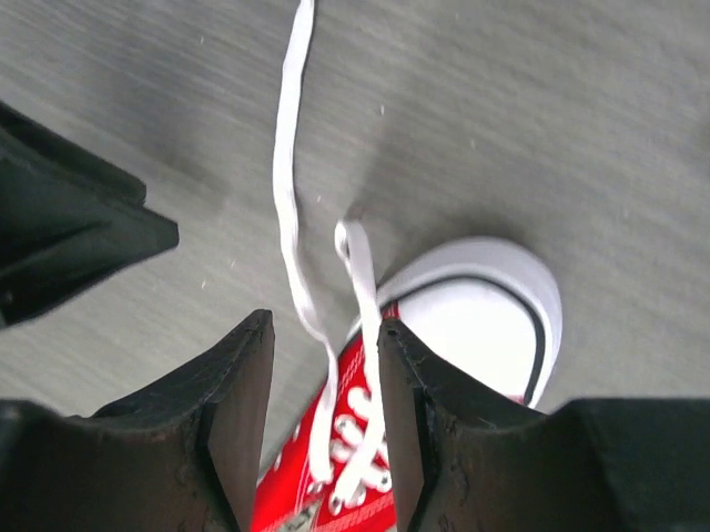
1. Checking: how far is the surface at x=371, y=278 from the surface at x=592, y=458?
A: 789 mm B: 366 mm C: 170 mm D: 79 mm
C
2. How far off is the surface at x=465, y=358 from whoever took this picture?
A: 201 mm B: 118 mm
A
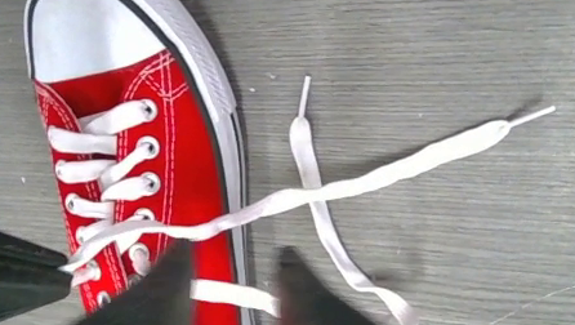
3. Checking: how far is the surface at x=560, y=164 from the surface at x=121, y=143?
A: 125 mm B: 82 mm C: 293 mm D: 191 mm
D
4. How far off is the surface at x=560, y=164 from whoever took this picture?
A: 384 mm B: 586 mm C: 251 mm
C
